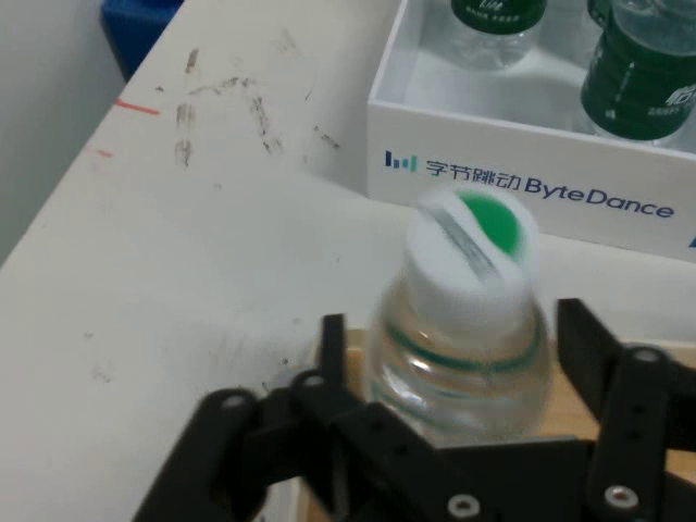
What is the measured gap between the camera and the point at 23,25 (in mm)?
552

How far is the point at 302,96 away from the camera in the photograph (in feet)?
1.421

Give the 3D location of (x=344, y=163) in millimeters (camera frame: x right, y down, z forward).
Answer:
(-3, -59, 402)

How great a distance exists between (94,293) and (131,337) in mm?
36

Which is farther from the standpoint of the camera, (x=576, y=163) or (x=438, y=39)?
(x=438, y=39)

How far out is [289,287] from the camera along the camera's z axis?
0.357m

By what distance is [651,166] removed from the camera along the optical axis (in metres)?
0.318

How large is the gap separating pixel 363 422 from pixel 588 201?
0.882ft

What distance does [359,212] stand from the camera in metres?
0.383

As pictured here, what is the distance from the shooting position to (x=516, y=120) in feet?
1.363

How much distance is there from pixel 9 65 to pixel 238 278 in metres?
0.335

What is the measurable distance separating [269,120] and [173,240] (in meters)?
0.104

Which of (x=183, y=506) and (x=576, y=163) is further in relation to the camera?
(x=576, y=163)

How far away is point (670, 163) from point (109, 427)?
0.295 m

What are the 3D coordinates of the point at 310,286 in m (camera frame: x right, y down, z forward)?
(-0.021, 0.014, 0.357)

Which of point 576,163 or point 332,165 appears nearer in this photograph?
point 576,163

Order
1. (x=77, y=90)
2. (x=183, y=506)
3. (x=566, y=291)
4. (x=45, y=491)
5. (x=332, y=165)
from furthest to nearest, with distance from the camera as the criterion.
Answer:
1. (x=77, y=90)
2. (x=332, y=165)
3. (x=566, y=291)
4. (x=45, y=491)
5. (x=183, y=506)

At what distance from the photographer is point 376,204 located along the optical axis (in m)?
0.387

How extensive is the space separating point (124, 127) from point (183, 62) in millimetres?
66

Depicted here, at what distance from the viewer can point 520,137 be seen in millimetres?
325

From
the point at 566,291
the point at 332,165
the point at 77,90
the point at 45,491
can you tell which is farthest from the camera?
the point at 77,90

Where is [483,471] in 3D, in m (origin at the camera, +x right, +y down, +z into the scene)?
(0.022, 0.035, 0.109)

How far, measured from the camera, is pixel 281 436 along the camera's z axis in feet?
0.435
